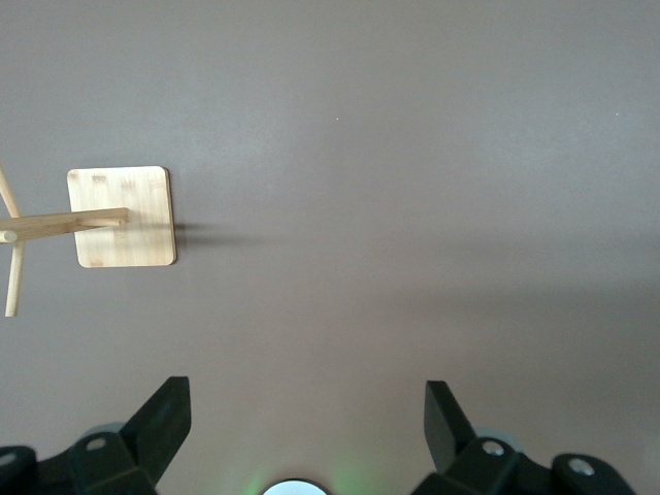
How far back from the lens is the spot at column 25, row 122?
Roughly 62.9 cm from the viewpoint.

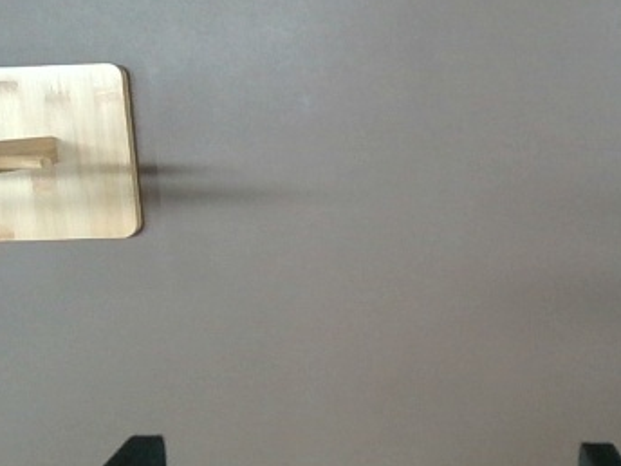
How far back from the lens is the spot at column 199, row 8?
Roughly 64.5 cm from the viewpoint.

